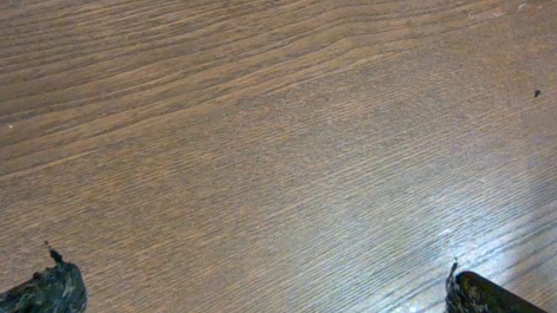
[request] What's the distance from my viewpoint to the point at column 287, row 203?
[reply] 20.8 cm.
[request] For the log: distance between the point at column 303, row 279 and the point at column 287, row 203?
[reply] 4.2 cm.
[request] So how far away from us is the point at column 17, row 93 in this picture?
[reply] 17.1 cm.
